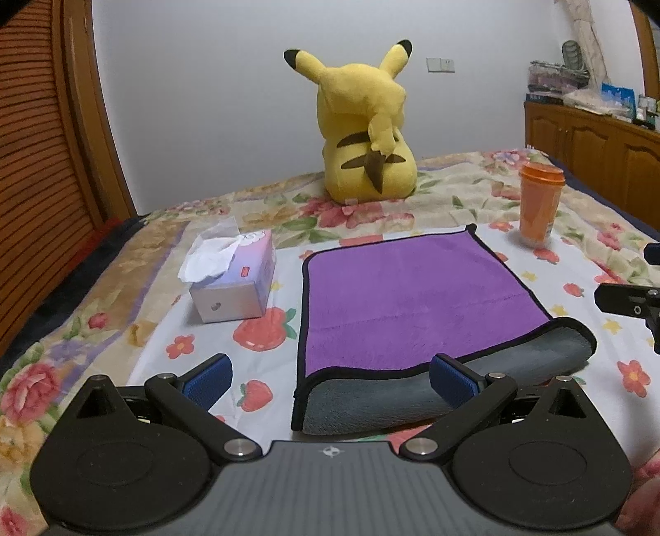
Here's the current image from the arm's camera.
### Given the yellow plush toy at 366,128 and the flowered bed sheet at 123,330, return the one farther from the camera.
yellow plush toy

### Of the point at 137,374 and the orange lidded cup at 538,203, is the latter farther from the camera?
yes

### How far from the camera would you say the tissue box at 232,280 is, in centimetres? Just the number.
35

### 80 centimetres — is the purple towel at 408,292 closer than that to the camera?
yes

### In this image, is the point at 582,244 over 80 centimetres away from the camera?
no

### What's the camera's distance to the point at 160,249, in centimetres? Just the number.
62

